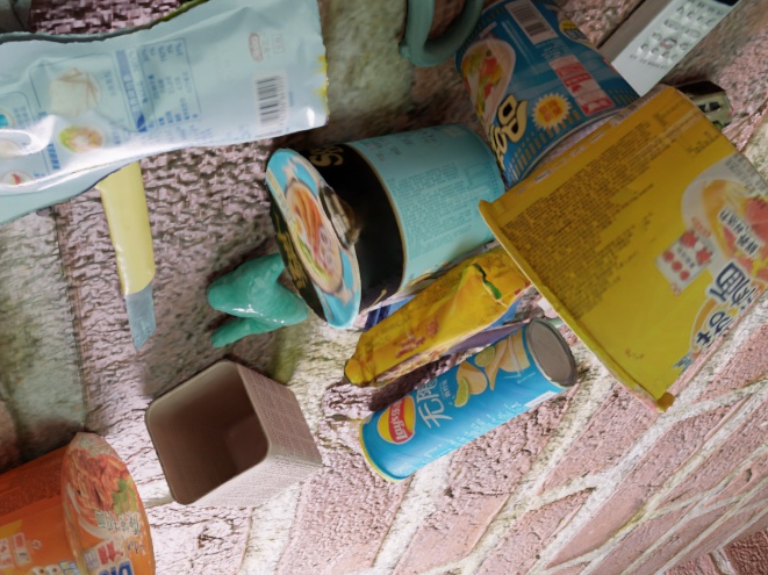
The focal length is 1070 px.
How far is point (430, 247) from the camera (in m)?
0.716
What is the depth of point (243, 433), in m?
0.808
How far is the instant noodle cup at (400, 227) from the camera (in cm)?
64.8
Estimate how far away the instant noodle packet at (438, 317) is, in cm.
69.0
